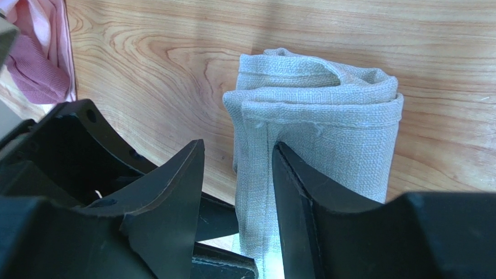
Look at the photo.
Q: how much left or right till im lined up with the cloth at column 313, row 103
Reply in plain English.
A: The left-right offset of the cloth at column 313, row 103 with respect to the end effector is 3.4 cm right.
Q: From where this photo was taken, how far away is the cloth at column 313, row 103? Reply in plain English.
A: The cloth at column 313, row 103 sits 13.1 cm from the camera.
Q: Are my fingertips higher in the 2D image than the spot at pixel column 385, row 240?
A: Yes.
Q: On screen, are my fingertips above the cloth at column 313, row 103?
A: No.
